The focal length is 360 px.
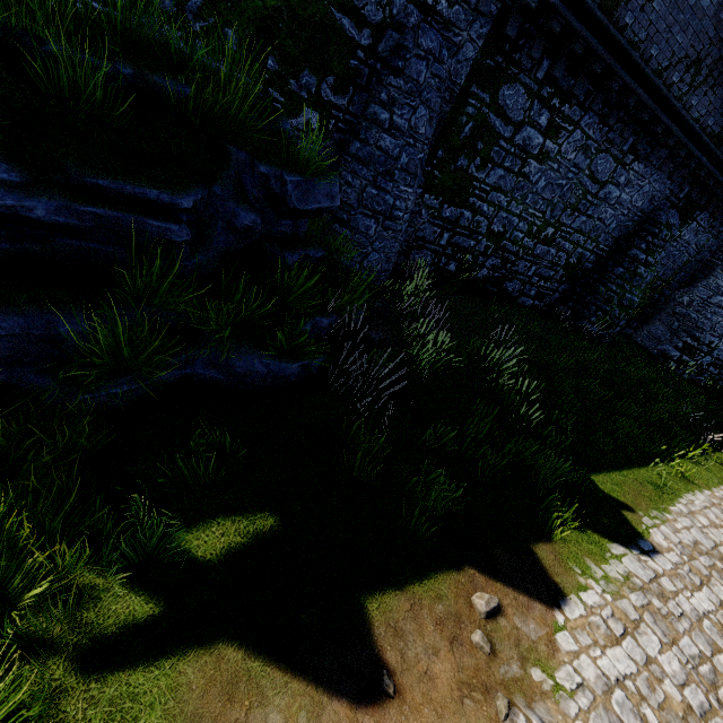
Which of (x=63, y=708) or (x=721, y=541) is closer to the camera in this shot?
(x=63, y=708)

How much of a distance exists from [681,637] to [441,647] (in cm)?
391

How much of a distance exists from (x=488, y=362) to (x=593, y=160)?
8666 mm

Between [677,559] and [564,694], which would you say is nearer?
[564,694]

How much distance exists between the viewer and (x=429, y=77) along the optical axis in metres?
8.44

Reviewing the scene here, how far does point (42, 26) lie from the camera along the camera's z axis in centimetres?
384

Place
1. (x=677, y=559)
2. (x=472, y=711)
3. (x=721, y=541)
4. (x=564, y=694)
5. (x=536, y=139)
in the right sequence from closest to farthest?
(x=472, y=711) < (x=564, y=694) < (x=677, y=559) < (x=721, y=541) < (x=536, y=139)

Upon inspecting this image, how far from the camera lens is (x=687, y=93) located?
1126cm

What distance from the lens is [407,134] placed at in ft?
28.9

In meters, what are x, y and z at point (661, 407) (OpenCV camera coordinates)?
(10.41, 1.59, 12.55)

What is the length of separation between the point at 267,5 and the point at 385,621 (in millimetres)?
10620

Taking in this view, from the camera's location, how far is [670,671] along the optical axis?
4547 millimetres

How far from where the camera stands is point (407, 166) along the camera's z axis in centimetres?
907

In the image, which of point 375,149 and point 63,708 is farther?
point 375,149

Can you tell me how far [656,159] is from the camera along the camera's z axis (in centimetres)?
1333

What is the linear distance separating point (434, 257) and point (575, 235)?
640 centimetres

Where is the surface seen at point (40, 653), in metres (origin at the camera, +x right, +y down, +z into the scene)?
(-2.35, 2.13, 2.64)

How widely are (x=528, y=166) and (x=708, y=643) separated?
1222 cm

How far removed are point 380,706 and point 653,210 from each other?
1937cm

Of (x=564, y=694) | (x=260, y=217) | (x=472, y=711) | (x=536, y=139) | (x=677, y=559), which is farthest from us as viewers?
(x=536, y=139)

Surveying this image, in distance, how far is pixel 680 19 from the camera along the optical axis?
965 cm

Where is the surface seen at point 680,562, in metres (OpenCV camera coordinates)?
(5.64, 3.54, 6.39)

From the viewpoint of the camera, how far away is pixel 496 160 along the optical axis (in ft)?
36.7
